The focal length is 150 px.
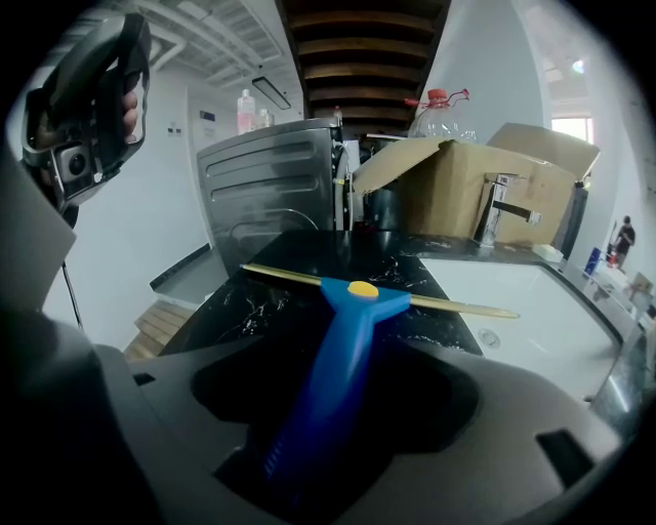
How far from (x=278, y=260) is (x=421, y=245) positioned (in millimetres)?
273

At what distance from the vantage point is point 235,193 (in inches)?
18.12

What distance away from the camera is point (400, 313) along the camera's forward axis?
0.133 metres

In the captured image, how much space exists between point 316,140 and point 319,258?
36.2 centimetres

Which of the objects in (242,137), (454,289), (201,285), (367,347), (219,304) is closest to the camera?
(367,347)

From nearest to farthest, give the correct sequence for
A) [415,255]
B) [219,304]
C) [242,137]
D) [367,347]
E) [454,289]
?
[367,347], [219,304], [454,289], [415,255], [242,137]

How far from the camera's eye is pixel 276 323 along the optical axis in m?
0.135

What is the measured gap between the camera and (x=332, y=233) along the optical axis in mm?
345

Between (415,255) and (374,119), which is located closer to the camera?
(415,255)

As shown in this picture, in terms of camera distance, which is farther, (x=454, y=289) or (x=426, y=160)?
(x=426, y=160)

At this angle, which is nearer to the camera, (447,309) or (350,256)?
(447,309)

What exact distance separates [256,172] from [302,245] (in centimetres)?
33.8

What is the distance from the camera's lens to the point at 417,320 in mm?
127

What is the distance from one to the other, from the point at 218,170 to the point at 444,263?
69.5cm

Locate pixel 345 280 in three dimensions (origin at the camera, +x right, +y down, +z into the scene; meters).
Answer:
(0.019, 0.024, 0.190)

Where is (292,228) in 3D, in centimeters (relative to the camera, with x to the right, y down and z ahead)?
(-12.8, -11.2, 51.0)

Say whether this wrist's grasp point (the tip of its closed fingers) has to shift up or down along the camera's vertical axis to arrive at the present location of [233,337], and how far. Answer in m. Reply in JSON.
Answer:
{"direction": "down", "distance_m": 0.022}

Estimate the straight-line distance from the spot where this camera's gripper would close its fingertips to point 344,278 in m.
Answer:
0.096

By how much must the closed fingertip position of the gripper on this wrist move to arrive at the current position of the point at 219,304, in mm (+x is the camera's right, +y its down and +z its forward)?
(-119, -4, 44)

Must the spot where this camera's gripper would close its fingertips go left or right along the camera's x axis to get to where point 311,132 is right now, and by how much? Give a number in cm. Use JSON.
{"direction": "left", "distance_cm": 4.8}

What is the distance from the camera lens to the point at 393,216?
1.312 m

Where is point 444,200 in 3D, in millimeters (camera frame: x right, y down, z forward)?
(297, -158, 334)

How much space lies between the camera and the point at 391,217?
4.334ft

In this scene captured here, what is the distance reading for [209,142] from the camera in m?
1.393

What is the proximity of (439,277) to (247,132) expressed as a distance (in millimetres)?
615

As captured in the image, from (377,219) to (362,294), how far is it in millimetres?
1346

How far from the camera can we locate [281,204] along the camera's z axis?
47.3cm
